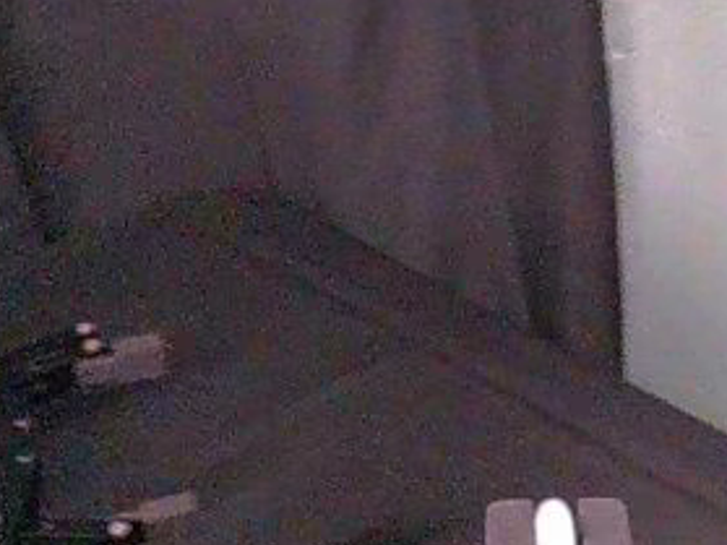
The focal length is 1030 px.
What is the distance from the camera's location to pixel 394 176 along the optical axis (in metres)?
0.937

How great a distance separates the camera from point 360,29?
2.849 ft

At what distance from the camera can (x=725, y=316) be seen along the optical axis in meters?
0.900

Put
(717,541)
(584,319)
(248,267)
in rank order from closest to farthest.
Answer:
1. (717,541)
2. (248,267)
3. (584,319)

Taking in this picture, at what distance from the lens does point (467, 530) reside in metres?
0.490

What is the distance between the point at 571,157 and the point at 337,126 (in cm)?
21.1

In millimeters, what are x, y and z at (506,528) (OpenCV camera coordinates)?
(22, 38, 157)

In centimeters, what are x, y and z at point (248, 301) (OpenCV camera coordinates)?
(-7.7, 1.8, 72.4)

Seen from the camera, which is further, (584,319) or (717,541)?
(584,319)

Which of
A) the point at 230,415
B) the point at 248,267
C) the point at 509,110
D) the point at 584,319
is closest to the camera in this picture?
the point at 230,415

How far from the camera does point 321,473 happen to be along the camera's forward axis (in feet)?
1.787

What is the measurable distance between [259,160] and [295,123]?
48mm

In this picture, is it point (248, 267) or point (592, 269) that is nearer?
point (248, 267)

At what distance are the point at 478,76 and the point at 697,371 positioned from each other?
1.141ft

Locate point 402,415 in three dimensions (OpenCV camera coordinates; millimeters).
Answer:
(23, 77, 576)

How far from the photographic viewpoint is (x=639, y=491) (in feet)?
1.600

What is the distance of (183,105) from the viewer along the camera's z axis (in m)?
0.872

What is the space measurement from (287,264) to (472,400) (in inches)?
9.24

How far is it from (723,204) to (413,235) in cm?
28.5

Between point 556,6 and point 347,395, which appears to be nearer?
point 347,395

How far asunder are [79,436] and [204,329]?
0.114 meters

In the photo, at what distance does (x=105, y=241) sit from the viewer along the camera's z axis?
0.850m

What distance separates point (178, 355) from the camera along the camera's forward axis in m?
0.671
